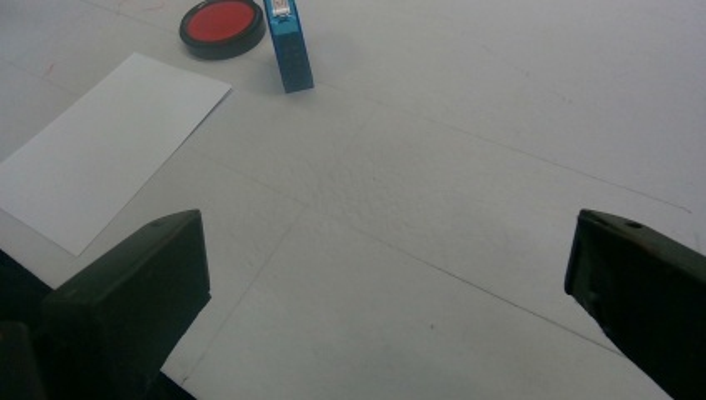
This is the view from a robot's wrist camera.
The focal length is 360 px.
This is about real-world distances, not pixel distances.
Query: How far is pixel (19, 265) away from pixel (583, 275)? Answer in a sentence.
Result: The distance is about 28.3 centimetres.
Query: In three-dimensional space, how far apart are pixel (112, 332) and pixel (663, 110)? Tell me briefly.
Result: Estimated: 30.3 centimetres.
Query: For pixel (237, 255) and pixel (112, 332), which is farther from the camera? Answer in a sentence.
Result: I think pixel (237, 255).
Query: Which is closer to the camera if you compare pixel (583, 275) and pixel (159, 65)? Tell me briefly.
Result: Should be pixel (583, 275).
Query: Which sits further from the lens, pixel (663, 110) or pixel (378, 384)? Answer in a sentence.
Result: Pixel (663, 110) is deeper.
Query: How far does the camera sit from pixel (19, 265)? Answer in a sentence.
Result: It's 21.3 centimetres away.
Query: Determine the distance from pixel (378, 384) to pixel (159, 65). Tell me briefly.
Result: Somewhere around 28.4 centimetres.
